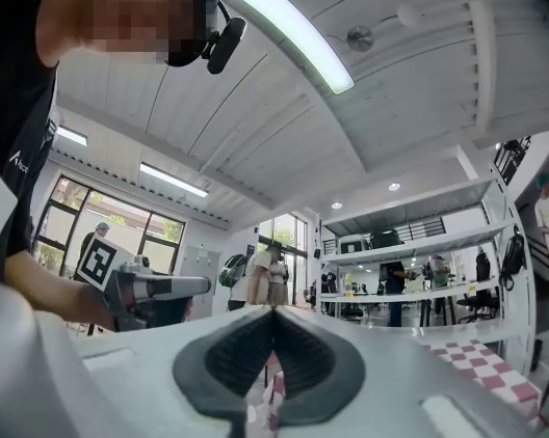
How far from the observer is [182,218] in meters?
4.39

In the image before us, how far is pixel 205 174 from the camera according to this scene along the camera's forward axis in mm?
2697

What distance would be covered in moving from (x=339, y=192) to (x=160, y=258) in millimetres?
4867

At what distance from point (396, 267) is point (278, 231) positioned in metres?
5.15

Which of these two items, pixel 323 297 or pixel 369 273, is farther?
pixel 369 273

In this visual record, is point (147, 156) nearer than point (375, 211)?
No

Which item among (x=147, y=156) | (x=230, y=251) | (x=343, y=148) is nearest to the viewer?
(x=343, y=148)

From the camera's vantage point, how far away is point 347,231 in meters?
2.17

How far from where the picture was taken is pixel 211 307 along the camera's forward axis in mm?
3642

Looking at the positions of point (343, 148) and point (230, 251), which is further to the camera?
point (230, 251)

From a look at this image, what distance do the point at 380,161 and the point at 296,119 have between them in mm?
1527

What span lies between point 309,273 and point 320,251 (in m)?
5.79

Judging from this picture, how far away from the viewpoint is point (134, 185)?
3389 mm

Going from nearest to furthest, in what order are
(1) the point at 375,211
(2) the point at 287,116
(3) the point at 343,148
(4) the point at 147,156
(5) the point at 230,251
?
(1) the point at 375,211 → (2) the point at 287,116 → (3) the point at 343,148 → (4) the point at 147,156 → (5) the point at 230,251

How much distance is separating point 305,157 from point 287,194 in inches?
44.71

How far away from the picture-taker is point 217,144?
91.64 inches

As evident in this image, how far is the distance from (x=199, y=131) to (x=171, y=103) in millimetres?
575

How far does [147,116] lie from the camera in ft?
5.77

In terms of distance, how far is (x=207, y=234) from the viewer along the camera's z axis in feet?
15.61

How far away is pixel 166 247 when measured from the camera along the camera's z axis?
4042 mm

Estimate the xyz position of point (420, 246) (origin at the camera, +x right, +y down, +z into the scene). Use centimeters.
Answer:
(129.9, 22.9, 108.7)

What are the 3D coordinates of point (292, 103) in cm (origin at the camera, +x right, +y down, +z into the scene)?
(21.7, -140.1, 166.8)

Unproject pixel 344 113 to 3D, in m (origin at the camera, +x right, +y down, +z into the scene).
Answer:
(0.884, -1.350, 1.711)
